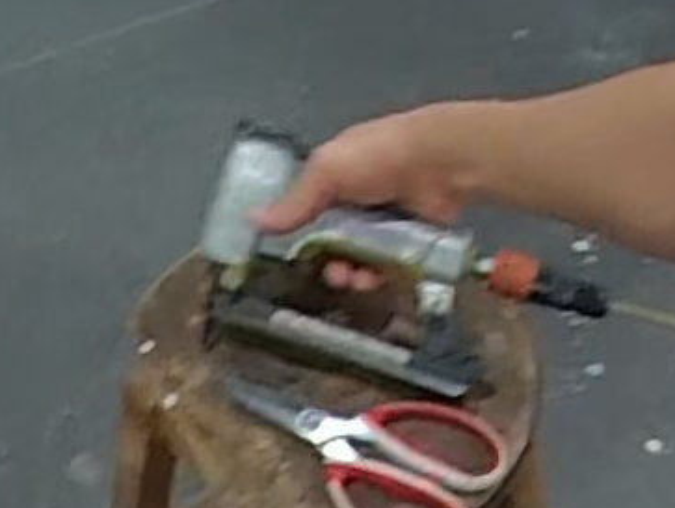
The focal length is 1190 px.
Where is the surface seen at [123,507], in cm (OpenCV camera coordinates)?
(-15.8, 18.7, 88.3)

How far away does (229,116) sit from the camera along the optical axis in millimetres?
1590

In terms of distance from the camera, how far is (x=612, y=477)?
3.920 ft

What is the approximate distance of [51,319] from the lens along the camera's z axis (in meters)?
1.231

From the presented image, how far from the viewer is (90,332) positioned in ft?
4.064

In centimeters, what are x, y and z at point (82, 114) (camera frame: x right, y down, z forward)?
(-32.8, -18.0, 154.9)

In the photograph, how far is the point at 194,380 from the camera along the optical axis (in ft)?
2.470

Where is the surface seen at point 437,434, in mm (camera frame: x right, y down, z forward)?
(61, 110, 722)

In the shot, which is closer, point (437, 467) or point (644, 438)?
point (437, 467)

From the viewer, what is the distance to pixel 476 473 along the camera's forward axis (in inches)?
27.68

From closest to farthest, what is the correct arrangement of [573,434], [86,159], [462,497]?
[462,497] → [573,434] → [86,159]

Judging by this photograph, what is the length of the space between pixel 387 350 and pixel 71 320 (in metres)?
0.575

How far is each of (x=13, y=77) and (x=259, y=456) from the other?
97.9cm

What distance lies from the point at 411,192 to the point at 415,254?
45 millimetres

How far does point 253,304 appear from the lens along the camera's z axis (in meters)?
0.755

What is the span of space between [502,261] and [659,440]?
0.595 meters

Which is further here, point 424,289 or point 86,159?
point 86,159

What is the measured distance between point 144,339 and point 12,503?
45.1cm

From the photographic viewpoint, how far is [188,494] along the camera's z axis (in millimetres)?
975

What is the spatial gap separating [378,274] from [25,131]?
946 millimetres

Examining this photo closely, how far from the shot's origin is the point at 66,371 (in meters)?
1.261

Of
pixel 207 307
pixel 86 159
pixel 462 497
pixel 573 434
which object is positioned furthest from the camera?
pixel 86 159

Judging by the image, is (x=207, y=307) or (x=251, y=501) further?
(x=207, y=307)
